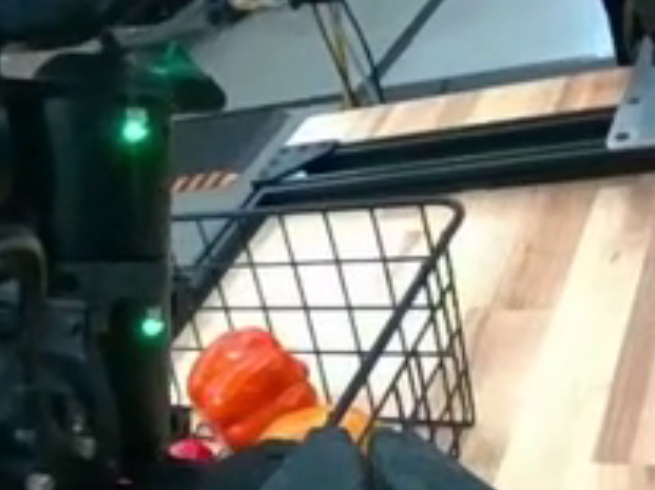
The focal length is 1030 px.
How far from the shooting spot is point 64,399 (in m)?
0.273

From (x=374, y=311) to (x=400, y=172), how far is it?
17.1 cm

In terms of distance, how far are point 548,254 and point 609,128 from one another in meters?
0.141

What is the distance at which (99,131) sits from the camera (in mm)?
289

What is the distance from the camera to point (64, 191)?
28.8 cm

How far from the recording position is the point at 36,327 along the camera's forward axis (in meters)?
0.282

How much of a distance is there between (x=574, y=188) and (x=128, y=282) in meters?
0.492

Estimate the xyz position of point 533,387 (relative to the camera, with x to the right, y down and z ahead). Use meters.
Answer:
(0.111, 0.078, 0.561)

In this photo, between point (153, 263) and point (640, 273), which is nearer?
point (153, 263)

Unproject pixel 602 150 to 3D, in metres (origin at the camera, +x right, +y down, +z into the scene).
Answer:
(0.188, -0.065, 0.721)

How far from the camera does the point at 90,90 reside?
290mm

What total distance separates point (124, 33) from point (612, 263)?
0.423 m

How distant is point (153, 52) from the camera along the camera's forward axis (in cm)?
31.9

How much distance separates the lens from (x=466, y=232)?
72.8cm

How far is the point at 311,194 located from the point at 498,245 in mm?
190

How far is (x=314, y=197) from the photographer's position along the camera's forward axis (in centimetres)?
83.5

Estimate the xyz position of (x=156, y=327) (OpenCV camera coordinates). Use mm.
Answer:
(-52, 25, 304)

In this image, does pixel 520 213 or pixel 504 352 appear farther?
pixel 520 213

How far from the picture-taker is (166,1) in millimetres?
291

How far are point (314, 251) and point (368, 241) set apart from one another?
4.3cm

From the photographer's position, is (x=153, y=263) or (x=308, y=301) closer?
(x=153, y=263)

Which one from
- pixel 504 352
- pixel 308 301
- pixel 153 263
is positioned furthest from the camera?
pixel 308 301

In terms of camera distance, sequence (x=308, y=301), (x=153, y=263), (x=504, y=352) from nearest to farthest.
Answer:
(x=153, y=263) < (x=504, y=352) < (x=308, y=301)
